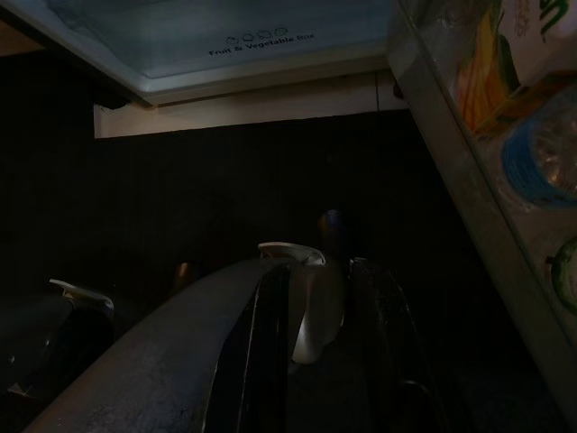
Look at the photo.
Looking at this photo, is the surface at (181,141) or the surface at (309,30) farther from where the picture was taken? surface at (181,141)
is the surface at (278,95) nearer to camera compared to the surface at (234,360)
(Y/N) N
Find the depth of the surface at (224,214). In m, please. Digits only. 0.690
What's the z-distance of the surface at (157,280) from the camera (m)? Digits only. 0.704
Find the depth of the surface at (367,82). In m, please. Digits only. 0.644
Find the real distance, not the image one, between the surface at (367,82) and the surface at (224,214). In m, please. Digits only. 0.354
